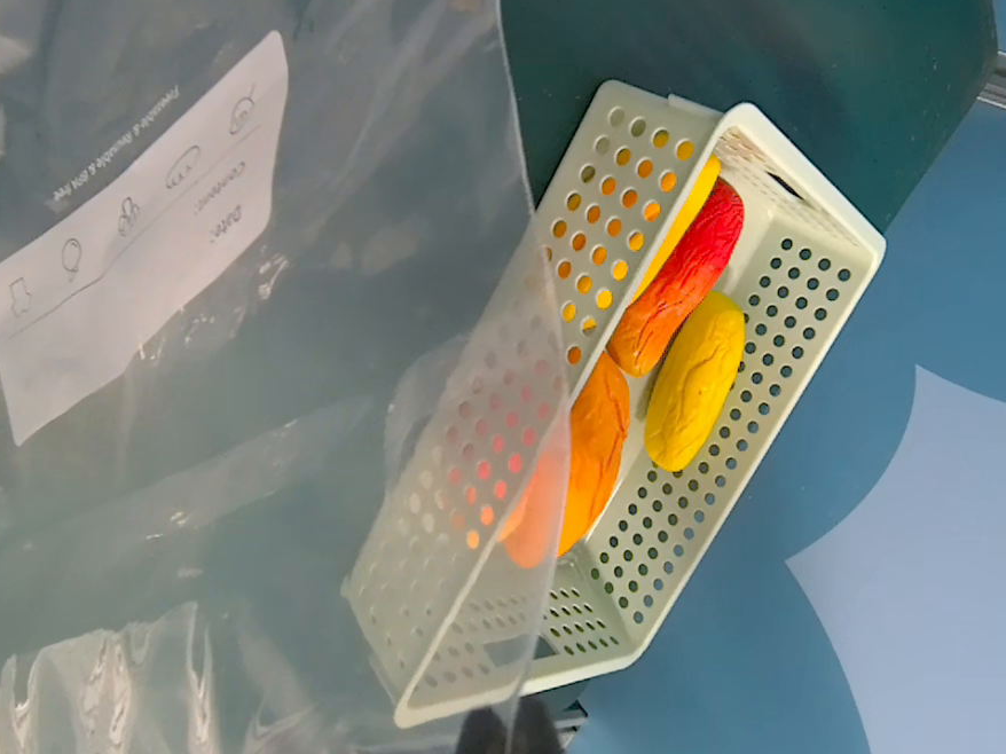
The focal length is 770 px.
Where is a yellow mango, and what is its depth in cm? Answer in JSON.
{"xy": [699, 368], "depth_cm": 51.0}
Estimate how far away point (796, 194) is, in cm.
44.8
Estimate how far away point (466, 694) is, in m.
0.246
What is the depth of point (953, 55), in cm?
62.3
